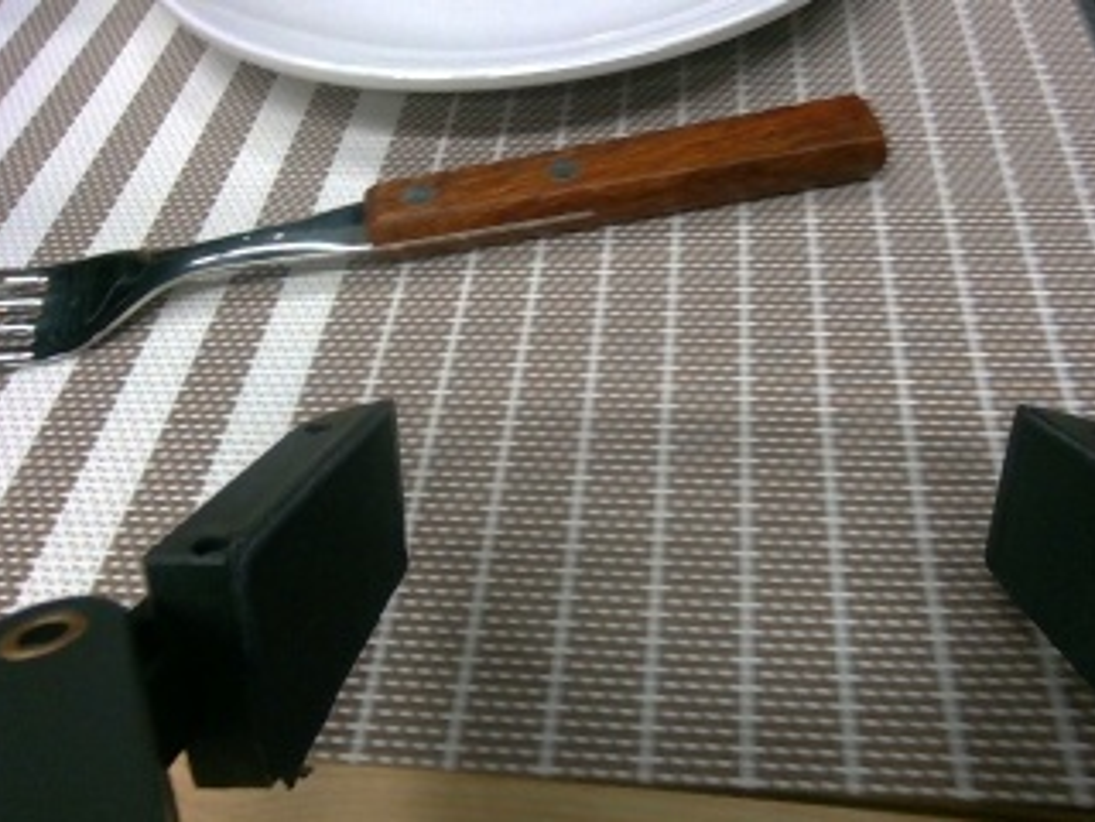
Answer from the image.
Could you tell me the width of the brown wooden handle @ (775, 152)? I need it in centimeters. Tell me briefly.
Somewhere near 1.4 centimeters.

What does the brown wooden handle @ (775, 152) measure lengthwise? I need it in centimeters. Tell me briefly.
Best guess, 9.8 centimeters.

